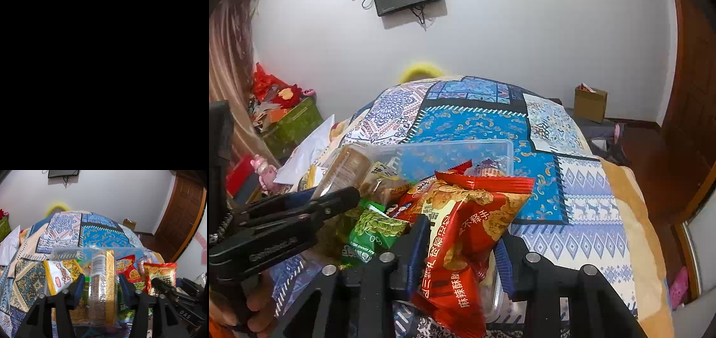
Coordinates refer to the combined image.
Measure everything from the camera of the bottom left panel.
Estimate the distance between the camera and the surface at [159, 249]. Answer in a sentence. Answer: The surface at [159, 249] appears at a camera distance of 1.625 meters.
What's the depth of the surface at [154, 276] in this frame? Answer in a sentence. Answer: The camera sees the surface at [154, 276] at a depth of 0.131 meters.
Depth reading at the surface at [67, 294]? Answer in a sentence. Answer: Looking through the camera, the surface at [67, 294] is about 0.069 meters away.
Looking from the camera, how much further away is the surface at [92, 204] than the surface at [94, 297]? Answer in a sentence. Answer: The offset in depth of the surface at [92, 204] relative to the surface at [94, 297] is 0.948 meters.
